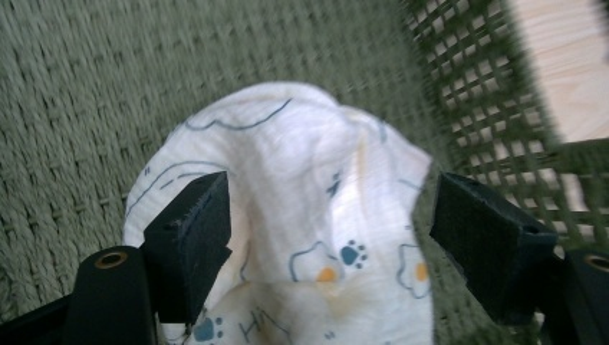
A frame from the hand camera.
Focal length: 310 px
Is the green woven basket seen at (88,86) nearer the camera than the spot at pixel (394,109), or is it the reverse?
The green woven basket seen at (88,86).
Which sits further from the lens, the spot at pixel (137,63) or the spot at pixel (348,52)?
The spot at pixel (348,52).
From this vantage point, how far off is the spot at pixel (204,48)?
7.0 inches.
How far off is the spot at pixel (6,222) from whoever took this picture?
5.9 inches.
